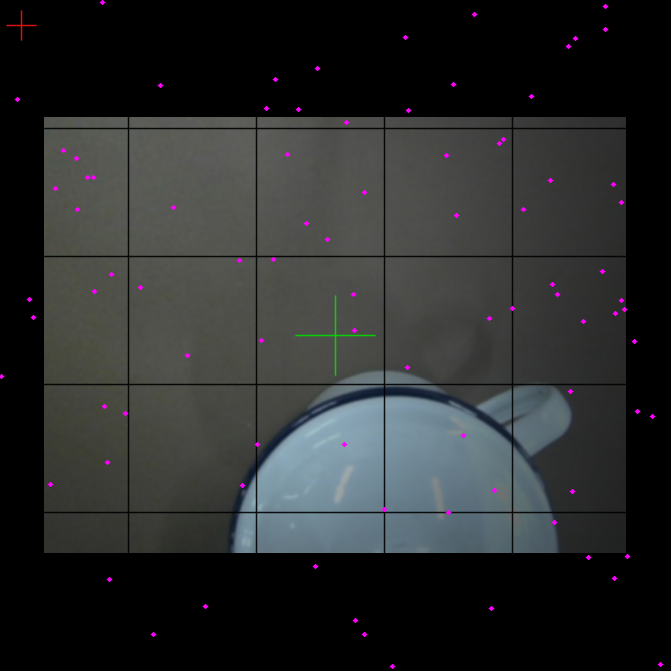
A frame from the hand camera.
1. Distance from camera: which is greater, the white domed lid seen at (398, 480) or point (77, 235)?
point (77, 235)
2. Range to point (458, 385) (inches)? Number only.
10.7
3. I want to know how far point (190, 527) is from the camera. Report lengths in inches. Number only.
11.1
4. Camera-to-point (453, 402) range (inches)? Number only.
6.5
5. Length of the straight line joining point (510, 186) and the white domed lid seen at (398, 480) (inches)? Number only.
6.9
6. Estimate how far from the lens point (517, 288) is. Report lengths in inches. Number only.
10.5
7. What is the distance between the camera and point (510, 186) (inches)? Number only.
10.4
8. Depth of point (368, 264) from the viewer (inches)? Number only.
10.6
